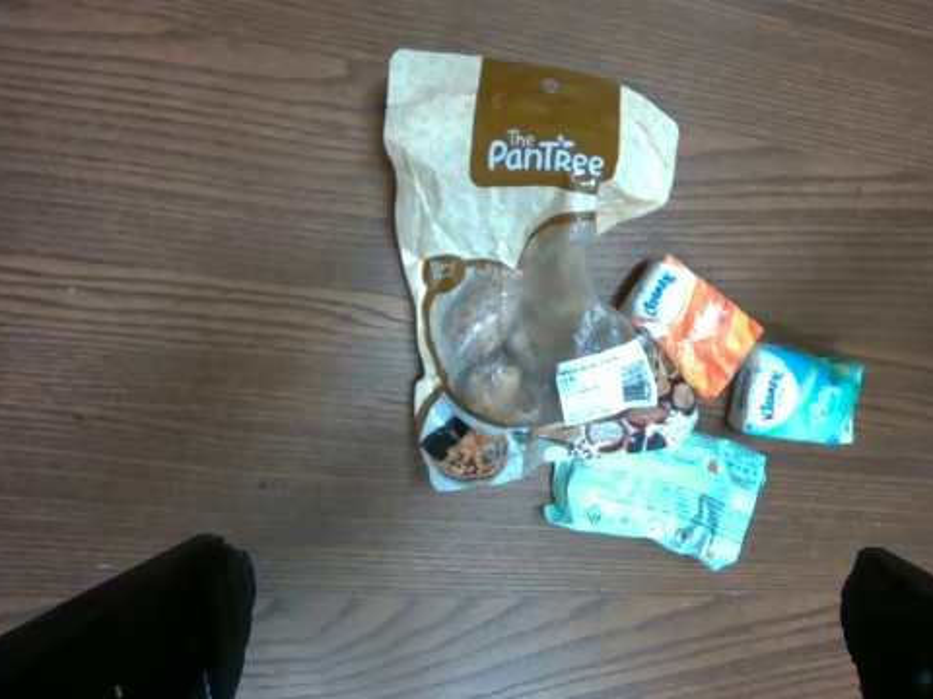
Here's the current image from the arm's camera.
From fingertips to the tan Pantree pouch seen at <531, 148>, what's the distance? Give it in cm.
22.9 centimeters.
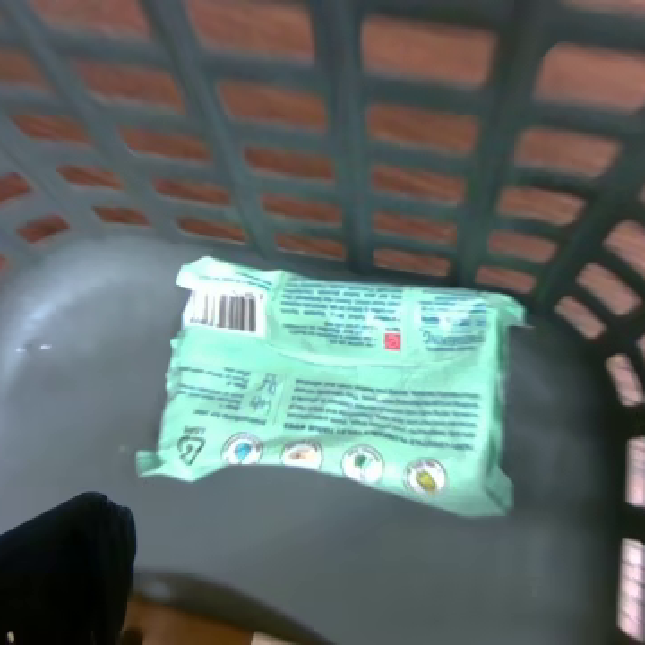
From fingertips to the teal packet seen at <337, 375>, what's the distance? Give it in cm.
9.8 centimeters.
